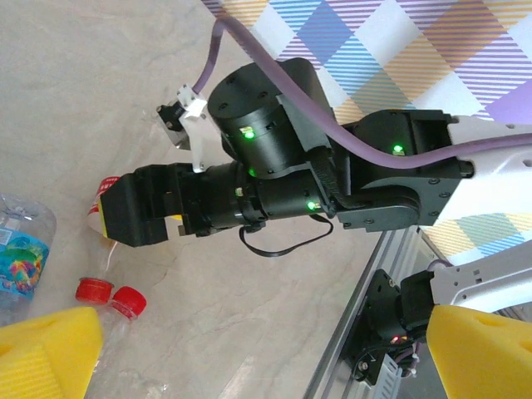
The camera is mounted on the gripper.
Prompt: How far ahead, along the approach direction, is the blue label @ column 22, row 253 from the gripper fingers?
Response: 151 millimeters

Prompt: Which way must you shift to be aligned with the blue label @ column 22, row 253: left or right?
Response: Left

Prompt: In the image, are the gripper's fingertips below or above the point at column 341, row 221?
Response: Below

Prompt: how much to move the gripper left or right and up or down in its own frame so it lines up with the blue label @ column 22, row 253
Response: Left: 196 millimeters / down: 83 millimeters

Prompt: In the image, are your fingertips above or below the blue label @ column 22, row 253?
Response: Below

